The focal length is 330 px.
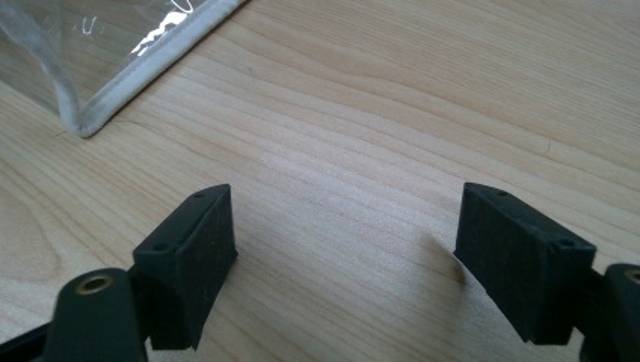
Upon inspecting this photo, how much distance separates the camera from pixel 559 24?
0.176 metres

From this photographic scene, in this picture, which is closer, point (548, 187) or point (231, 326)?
point (231, 326)

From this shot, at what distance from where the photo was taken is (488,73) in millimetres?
154

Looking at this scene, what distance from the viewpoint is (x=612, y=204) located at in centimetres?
12.1

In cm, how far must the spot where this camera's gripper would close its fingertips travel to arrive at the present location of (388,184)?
1.9

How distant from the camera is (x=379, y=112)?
0.138 m

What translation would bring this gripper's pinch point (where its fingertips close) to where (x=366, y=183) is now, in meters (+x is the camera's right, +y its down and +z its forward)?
(0.008, -0.006, 0.008)

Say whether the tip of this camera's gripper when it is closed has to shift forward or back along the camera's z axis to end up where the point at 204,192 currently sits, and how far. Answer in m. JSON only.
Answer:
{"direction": "back", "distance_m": 0.029}

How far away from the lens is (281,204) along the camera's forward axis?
0.374ft

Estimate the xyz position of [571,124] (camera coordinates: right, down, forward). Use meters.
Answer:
(0.108, -0.024, 0.140)

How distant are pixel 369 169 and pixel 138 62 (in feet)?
0.364

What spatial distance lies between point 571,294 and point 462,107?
97mm

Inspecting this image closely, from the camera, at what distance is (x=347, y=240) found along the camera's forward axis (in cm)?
10.8

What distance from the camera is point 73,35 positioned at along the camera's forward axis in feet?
0.495

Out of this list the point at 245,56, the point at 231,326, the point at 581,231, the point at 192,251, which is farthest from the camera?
the point at 245,56

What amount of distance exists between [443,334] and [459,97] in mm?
99

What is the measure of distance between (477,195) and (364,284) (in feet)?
0.141

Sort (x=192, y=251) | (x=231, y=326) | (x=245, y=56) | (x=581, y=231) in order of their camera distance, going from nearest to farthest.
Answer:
1. (x=192, y=251)
2. (x=231, y=326)
3. (x=581, y=231)
4. (x=245, y=56)

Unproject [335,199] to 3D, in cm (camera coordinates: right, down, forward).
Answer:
(0.6, 0.7, 11.6)

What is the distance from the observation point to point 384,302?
9.9cm

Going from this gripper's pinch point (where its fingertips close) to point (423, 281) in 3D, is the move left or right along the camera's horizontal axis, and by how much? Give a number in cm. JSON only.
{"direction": "right", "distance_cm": 2.4}

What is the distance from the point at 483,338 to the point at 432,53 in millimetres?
125

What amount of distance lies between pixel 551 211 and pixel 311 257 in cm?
8.9

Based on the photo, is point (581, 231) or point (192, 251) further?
point (581, 231)

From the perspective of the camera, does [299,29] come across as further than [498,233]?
Yes

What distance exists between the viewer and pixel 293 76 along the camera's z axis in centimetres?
14.6

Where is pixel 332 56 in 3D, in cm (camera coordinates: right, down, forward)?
(0.6, -5.8, 15.4)
